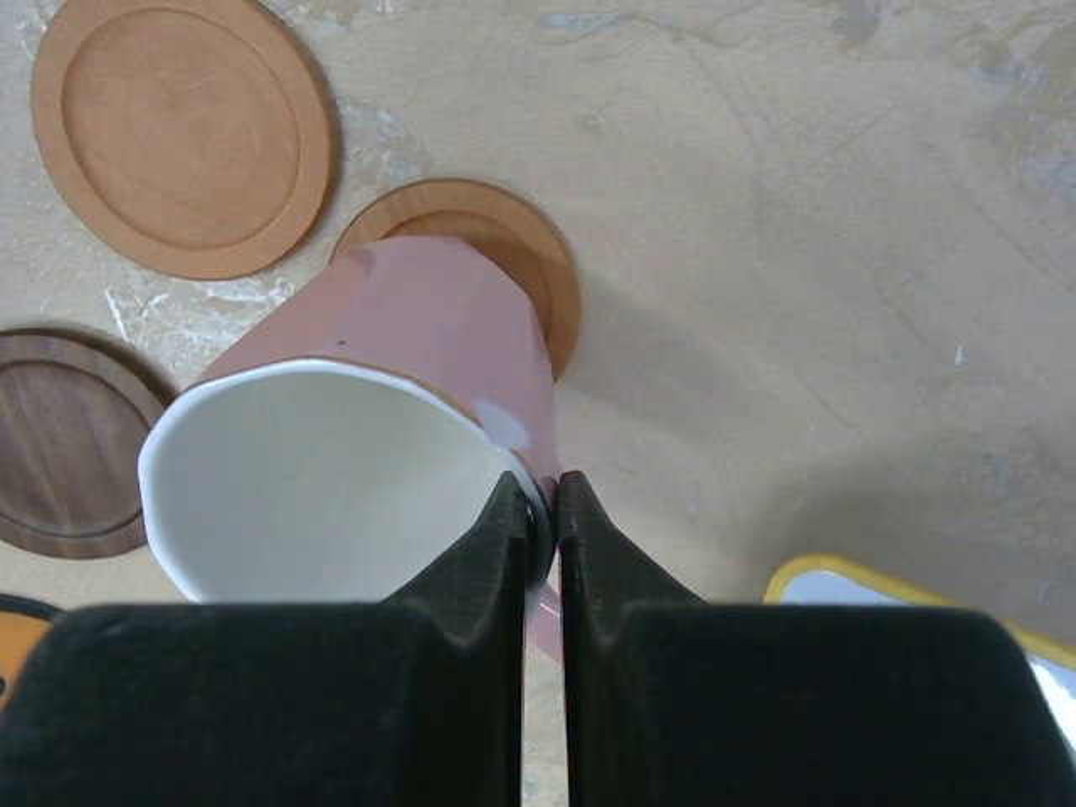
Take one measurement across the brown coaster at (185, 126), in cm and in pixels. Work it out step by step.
Real size ≈ 9.0 cm
Edges: (37, 139), (333, 139)
Size in pixels = 333 − 37 = 296 px
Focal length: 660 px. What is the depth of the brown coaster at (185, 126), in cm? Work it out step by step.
Distance = focal length × real size / size in pixels = 660 × 9.0 / 296 = 20.1 cm
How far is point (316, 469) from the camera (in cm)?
16.6
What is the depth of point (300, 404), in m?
0.159
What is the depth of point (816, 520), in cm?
28.5
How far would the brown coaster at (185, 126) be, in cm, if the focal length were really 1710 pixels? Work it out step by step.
Distance = focal length × real size / size in pixels = 1710 × 9.0 / 296 = 52.0 cm
